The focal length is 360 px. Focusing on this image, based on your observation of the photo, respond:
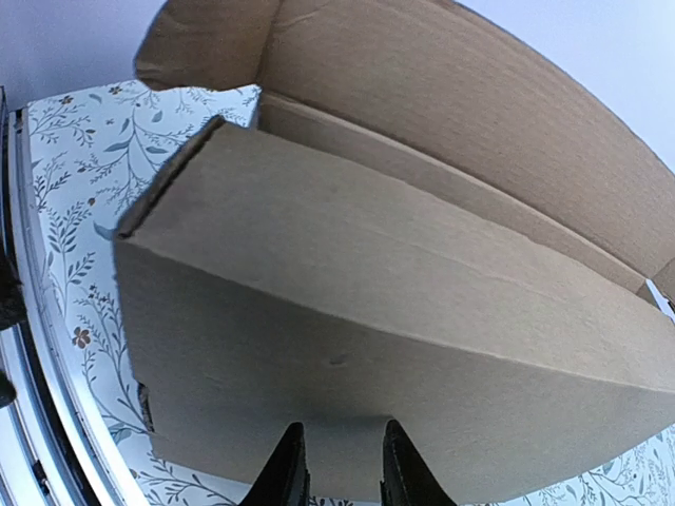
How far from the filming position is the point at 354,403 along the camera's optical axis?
89 mm

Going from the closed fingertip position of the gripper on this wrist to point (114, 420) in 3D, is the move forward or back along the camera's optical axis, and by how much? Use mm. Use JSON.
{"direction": "forward", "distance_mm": 82}

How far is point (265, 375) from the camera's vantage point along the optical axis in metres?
0.082

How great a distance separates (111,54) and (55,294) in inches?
13.17

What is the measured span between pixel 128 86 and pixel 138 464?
1.340 ft

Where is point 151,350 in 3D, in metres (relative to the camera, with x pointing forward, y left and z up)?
(0.077, 0.046, -0.024)

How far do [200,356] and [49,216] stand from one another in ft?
0.863

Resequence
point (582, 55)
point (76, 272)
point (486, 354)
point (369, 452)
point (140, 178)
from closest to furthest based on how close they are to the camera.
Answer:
point (486, 354)
point (369, 452)
point (76, 272)
point (140, 178)
point (582, 55)

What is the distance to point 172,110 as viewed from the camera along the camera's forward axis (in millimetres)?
361

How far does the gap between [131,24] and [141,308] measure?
468mm

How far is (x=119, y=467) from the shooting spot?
0.523 ft

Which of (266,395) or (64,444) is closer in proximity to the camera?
(266,395)

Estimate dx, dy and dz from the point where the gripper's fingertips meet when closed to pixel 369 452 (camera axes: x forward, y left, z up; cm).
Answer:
(2.5, -1.0, -2.2)

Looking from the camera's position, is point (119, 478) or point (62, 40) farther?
point (62, 40)

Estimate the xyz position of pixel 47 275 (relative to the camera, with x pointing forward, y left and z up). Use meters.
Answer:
(0.206, 0.216, -0.018)

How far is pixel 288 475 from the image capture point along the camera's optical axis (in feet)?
0.213

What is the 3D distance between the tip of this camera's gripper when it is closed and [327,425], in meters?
0.008

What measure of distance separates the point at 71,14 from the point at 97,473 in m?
0.464

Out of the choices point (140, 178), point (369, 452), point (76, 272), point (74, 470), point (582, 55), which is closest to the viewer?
point (369, 452)

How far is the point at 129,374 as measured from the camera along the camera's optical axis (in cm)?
19.6

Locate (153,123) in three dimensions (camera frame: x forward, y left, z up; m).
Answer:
(0.338, 0.201, 0.138)

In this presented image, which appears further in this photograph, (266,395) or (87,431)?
(87,431)

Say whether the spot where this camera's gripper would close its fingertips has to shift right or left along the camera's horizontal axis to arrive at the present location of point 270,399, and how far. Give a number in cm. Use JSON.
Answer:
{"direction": "left", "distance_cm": 1.9}

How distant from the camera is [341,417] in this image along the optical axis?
0.096 meters

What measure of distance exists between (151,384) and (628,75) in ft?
2.278

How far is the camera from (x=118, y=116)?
0.326 meters

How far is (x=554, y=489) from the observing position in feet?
0.805
